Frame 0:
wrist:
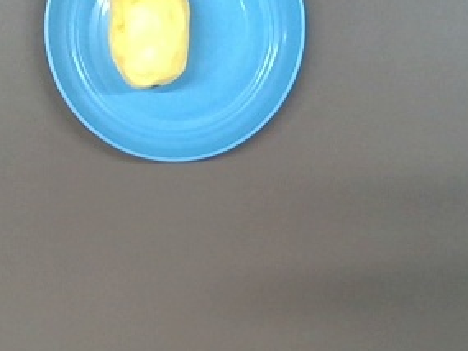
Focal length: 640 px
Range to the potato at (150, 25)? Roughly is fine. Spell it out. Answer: Eighteen inches
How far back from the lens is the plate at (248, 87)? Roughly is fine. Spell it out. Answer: Twenty inches
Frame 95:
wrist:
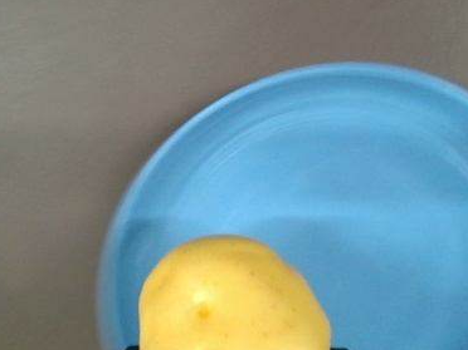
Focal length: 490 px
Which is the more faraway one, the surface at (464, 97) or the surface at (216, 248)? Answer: The surface at (464, 97)
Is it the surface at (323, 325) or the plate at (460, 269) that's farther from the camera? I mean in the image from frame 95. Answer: The plate at (460, 269)
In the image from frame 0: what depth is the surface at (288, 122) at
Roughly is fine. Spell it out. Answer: Twenty-one inches
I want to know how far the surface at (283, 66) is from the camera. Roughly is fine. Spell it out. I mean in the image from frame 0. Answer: Twenty inches
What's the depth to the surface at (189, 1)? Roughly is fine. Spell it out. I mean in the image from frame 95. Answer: Eight inches
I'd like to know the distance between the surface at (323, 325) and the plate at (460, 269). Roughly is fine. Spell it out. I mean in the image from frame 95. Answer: Four inches
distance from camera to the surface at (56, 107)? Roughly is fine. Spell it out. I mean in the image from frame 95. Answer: Nine inches
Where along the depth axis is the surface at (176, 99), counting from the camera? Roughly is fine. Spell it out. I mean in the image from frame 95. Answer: Nine inches
